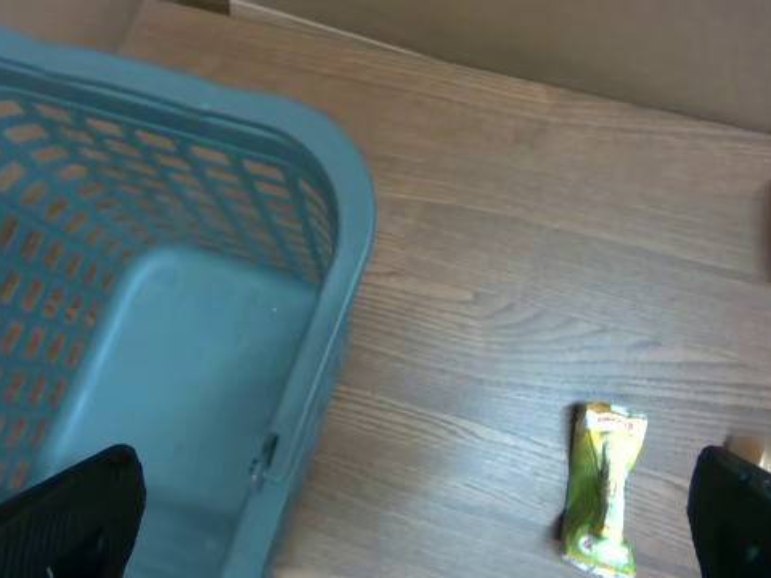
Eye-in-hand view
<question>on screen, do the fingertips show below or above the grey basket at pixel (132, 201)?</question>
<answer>below</answer>
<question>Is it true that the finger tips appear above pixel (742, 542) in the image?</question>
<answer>yes</answer>
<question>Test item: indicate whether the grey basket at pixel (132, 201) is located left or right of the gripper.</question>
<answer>left</answer>
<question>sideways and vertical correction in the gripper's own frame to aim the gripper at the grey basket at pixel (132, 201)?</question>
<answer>22.4 centimeters left, 4.9 centimeters down</answer>
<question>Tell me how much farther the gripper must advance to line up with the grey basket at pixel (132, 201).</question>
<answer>34.0 centimeters</answer>
